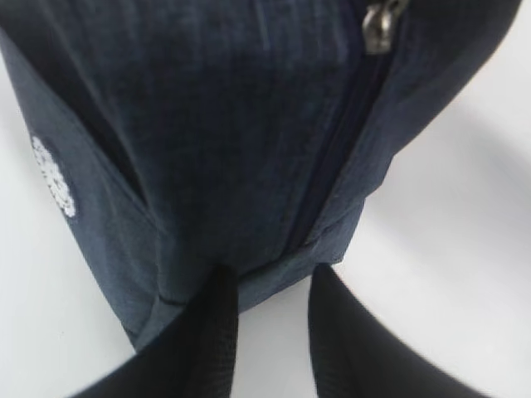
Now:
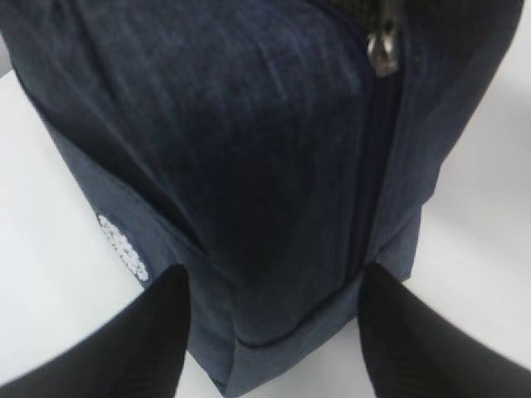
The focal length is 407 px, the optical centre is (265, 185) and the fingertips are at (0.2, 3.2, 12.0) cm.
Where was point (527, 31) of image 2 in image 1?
[513, 46]
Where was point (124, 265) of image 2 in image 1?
[50, 197]
